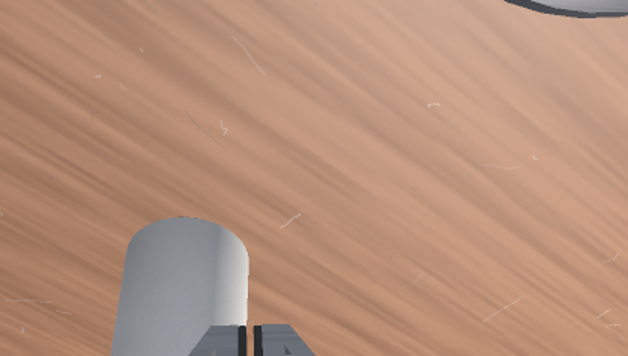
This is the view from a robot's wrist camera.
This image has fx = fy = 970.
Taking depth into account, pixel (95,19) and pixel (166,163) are 5 cm apart.
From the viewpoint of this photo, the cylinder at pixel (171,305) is 25 cm away.
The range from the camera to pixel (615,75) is 24 cm.
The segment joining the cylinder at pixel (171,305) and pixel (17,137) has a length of 6 cm.
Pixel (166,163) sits 26 cm from the camera.
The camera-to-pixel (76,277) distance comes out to 29 cm.
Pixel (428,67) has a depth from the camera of 24 cm.
